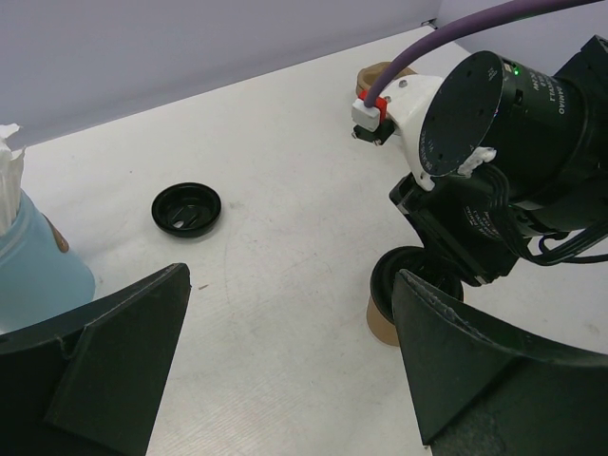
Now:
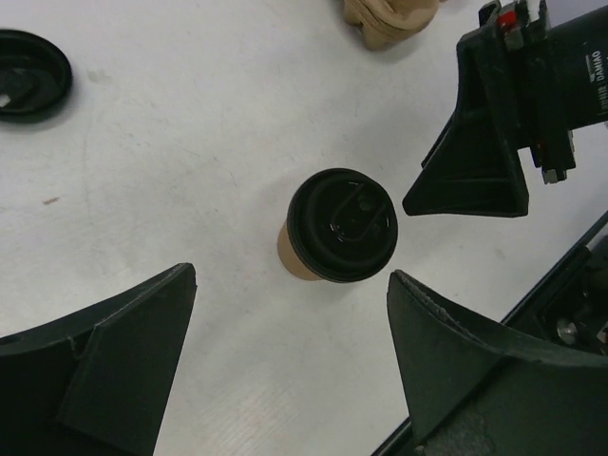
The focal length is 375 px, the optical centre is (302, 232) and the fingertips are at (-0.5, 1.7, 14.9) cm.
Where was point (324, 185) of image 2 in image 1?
[394, 257]
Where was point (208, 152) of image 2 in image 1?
[309, 249]
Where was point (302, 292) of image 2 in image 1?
[391, 357]
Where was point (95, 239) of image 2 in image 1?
[230, 313]
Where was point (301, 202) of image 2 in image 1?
[379, 273]
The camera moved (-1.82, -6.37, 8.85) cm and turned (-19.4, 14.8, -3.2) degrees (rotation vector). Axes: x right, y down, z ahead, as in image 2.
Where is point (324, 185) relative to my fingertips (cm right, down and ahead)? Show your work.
Same point in image 1: (394, 257)
Lens distortion: small
Without the rotation = (394, 257) rotated by (19.4, -14.8, 3.2) degrees = (298, 130)
Parallax in y = 130 - 185 = -55 px
Pixels from centre = 130 - 232 = -102 px
Depth = (focal length · move down - pixels from centre · move ahead) / parallax = (375 · (-6.37) - (-102) · 8.85) / (-55) = (-2388.75 - (-902.7)) / (-55) = -1486.05 / (-55) = 27.0 cm
Right of the camera = (x - centre x) · depth / focal length = (324 - 302) · 27.0 / 375 = 1.6 cm
Down from the camera = (y - centre y) · depth / focal length = (185 - 232) · 27.0 / 375 = -3.4 cm
Offset = (right, down, depth) - fingertips = (1.6, -3.4, 27.0) - (-0.5, 1.7, 14.9) = (2.1, -5.1, 12.1) cm
Would the fingertips close on that exact spot? no
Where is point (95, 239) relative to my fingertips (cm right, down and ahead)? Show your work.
Same point in image 1: (230, 313)
Lens distortion: small
Without the rotation = (230, 313) rotated by (19.4, -14.8, 3.2) degrees = (122, 178)
Parallax in y = 178 - 239 = -61 px
Pixels from centre = 178 - 232 = -54 px
Depth = (focal length · move down - pixels from centre · move ahead) / parallax = (375 · (-6.37) - (-54) · 8.85) / (-61) = (-2388.75 - (-477.9)) / (-61) = -1910.85 / (-61) = 31.3 cm
Right of the camera = (x - centre x) · depth / focal length = (95 - 302) · 31.3 / 375 = -17.3 cm
Down from the camera = (y - centre y) · depth / focal length = (239 - 232) · 31.3 / 375 = 0.6 cm
Offset = (right, down, depth) - fingertips = (-17.3, 0.6, 31.3) - (-0.5, 1.7, 14.9) = (-16.8, -1.1, 16.4) cm
Would the fingertips close on that exact spot? no
